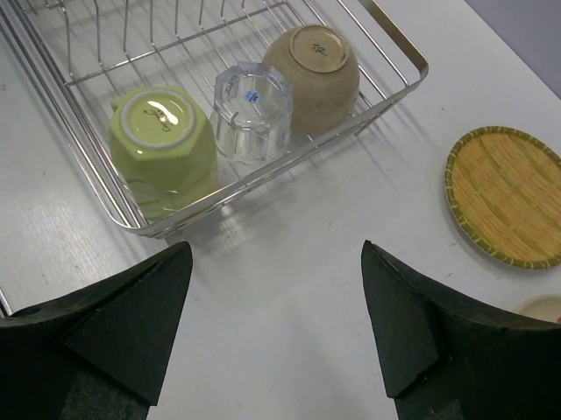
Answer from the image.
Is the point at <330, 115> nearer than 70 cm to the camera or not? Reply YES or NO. YES
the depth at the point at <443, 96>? ~46 cm
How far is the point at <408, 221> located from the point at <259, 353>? ~22 cm
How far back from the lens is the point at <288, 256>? ~36 cm
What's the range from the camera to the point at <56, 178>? ~35 cm
